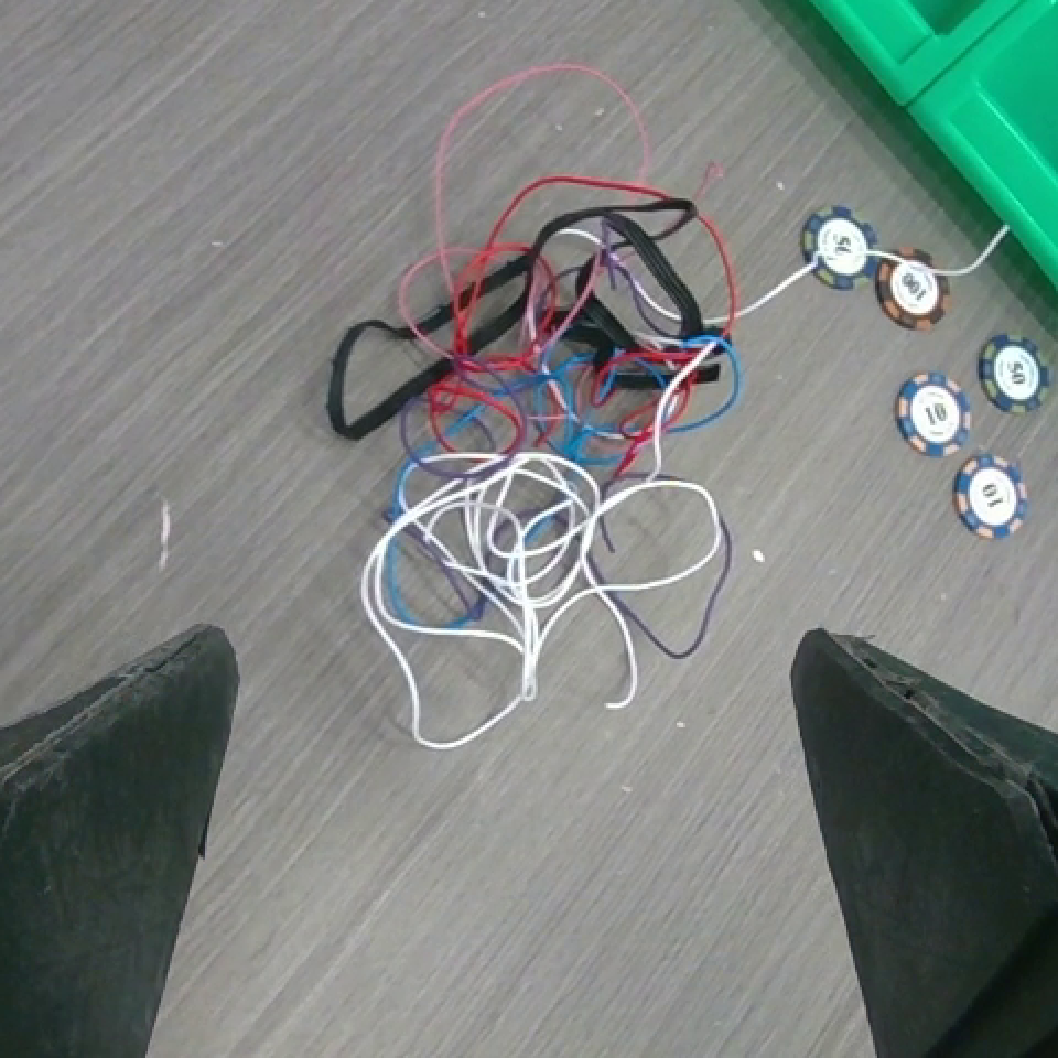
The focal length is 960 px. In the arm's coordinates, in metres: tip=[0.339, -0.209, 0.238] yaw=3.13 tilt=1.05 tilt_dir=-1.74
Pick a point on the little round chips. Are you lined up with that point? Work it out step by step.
Little round chips: at (840, 247)
Spot straight below the gripper: (380, 671)
Error right in the picture ≈ 0.208 m
Error up in the picture ≈ 0.195 m
Picture right, in the arm's axes = (cos(yaw), sin(yaw)) = (cos(3.13), sin(3.13)) = (-1.000, 0.012)
Picture up, in the arm's axes = (-sin(yaw), cos(yaw)) = (-0.012, -1.000)
Move = error right * picture right + error up * picture up = 0.208 * (-1.000, 0.012) + 0.195 * (-0.012, -1.000) = (-0.210, -0.193) m
New position = tip + move = (0.339, -0.209) + (-0.210, -0.193) = (0.129, -0.402) m
Distance to move = sqrt((-0.210)^2 + (-0.193)^2) = 0.285 m
Lined up (within 0.02 m)? 0.285 >= 0.02, so no
